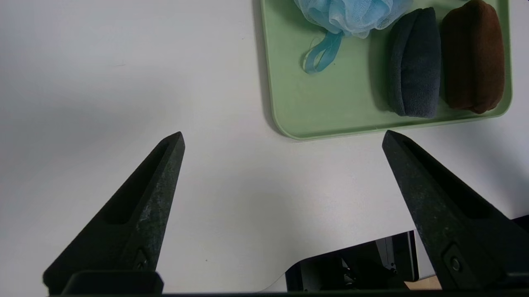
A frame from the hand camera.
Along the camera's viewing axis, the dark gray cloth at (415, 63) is 0.297 m out.
